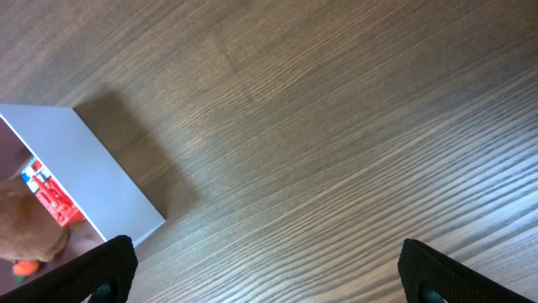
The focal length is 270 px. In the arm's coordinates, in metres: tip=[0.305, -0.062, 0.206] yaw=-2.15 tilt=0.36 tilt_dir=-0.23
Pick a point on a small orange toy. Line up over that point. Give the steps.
Small orange toy: pixel (25, 268)
Where the gripper would land: (292, 164)
Gap right in the picture ≈ -0.318 m
Gap up in the picture ≈ -0.129 m
Picture right, in the arm's axes = (cos(yaw), sin(yaw)) = (cos(-2.15), sin(-2.15)) = (-0.547, -0.837)
Picture up, in the arm's axes = (-sin(yaw), cos(yaw)) = (0.837, -0.547)
Move = gap right × picture right + gap up × picture up = -0.318 × (-0.547, -0.837) + (-0.129) × (0.837, -0.547) = (0.066, 0.337) m
Target = tip + move = (0.305, -0.062) + (0.066, 0.337) = (0.371, 0.275) m
Distance to move = √(0.066² + 0.337²) = 0.343 m
Already lined up (within 0.02 m)? 0.343 ≥ 0.02, so no
